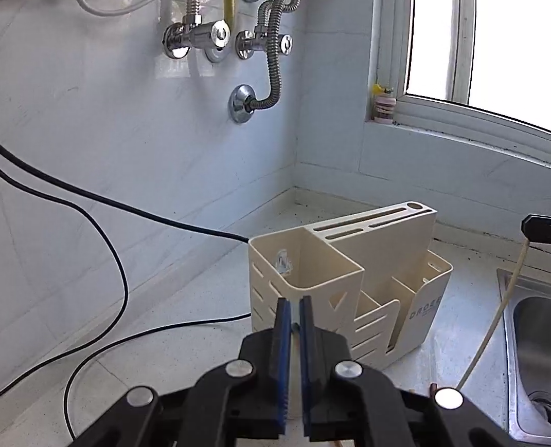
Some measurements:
**Question:** What's the range from the camera to the cream utensil holder @ 424,307 (inches)?
**Answer:** 12.0

**Question:** What is the distance between the cream utensil holder @ 424,307 and the spot at 467,90, measured point to point (inches)?
**Answer:** 21.7

**Question:** What's the 3D distance the spot at 235,286 to the spot at 377,385 (inches)?
**Answer:** 16.4

**Question:** Checking: how far is the spot at 377,385 from my camera right now (inches)?
**Answer:** 2.7

